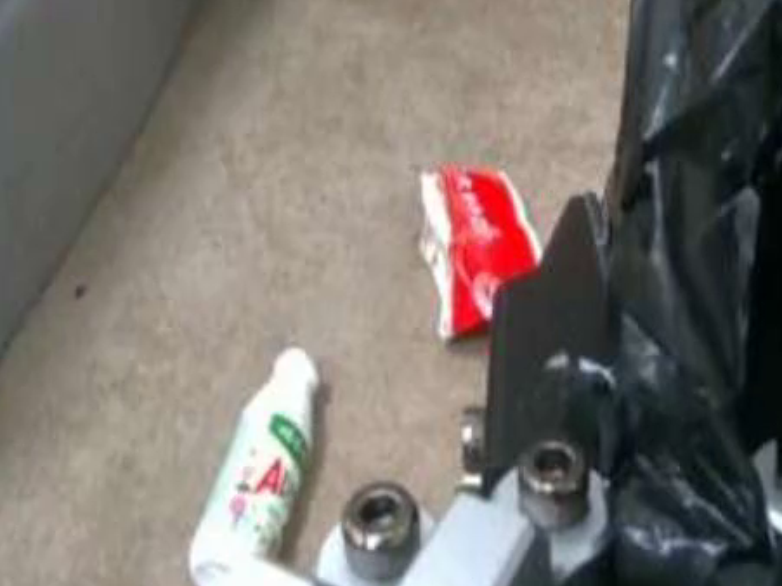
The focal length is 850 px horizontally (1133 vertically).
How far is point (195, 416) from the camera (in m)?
0.60
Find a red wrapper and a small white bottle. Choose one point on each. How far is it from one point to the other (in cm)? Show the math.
Red wrapper: at (474, 241), depth: about 63.1 cm
Small white bottle: at (257, 475), depth: about 51.0 cm
Gap in the image plane: about 16.7 cm
Depth gap = 63.1 - 51.0 = 12.1 cm
Straight-line distance = sqrt(gap in the image plane^2 + depth gap^2) = sqrt(16.7^2 + 12.1^2) = 20.6 cm
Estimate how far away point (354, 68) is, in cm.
85.2
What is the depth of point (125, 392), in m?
0.62
